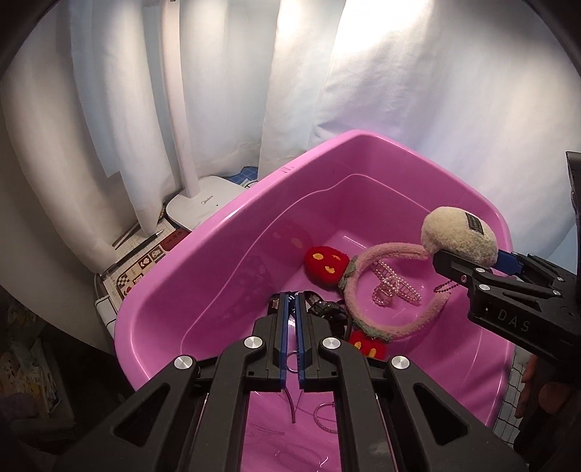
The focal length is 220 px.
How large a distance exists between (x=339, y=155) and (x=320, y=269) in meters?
0.154

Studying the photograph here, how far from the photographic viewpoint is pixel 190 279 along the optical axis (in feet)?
0.451

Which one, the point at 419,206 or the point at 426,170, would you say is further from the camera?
the point at 419,206

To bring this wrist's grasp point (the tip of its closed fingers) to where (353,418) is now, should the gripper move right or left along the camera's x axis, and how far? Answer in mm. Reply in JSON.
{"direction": "right", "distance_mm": 16}

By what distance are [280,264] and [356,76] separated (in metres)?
0.243

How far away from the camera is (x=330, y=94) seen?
22.9 centimetres

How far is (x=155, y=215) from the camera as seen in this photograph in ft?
1.118

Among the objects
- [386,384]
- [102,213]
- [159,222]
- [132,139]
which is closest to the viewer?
[386,384]

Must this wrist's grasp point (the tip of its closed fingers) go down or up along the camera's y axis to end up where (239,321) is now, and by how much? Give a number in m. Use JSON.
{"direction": "down", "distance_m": 0.054}

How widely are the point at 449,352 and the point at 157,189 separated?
1.527ft

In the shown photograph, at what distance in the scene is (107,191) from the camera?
283mm

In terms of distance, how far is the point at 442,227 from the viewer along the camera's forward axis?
13.9 cm

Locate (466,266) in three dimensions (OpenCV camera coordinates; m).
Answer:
(0.125, 0.017, 0.122)

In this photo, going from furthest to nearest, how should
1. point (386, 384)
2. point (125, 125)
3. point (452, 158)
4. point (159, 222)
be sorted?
point (159, 222) → point (452, 158) → point (125, 125) → point (386, 384)

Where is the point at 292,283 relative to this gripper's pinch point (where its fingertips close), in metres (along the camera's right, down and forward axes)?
(0.003, 0.023, 0.186)

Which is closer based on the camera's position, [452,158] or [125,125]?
[125,125]

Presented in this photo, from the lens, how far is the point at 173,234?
353mm

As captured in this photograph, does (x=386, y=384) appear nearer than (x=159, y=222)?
Yes

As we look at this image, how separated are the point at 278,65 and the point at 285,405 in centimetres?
45.2

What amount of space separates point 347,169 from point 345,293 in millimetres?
166

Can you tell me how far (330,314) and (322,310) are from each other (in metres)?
0.012

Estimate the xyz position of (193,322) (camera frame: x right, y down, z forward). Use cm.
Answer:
(-7.8, 6.3, 15.9)

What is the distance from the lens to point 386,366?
0.065 meters

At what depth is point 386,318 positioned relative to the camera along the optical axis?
296mm

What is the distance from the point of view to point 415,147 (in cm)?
26.4

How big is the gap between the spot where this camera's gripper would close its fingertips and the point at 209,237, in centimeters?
6.5

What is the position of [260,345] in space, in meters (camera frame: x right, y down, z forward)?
(-0.011, 0.037, 0.075)
